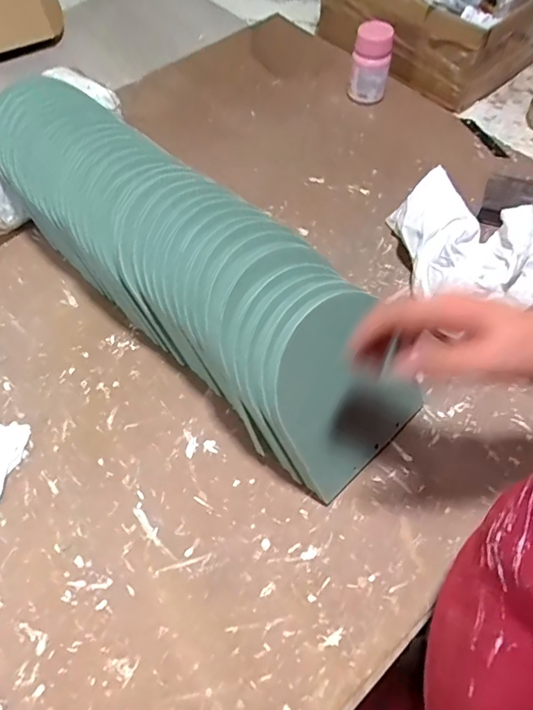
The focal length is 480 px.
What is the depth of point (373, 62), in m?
0.681
